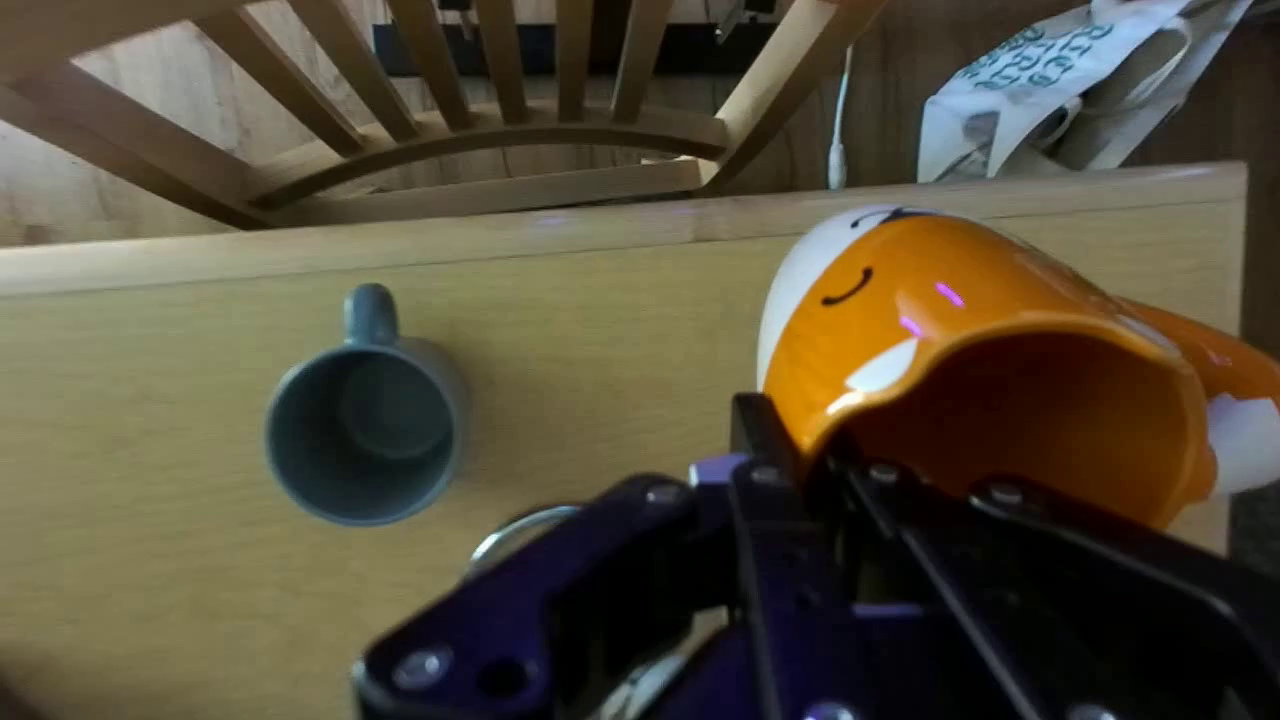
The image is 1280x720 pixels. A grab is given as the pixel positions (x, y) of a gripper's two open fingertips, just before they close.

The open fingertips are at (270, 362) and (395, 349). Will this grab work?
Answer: No

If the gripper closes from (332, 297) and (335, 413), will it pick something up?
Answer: Yes

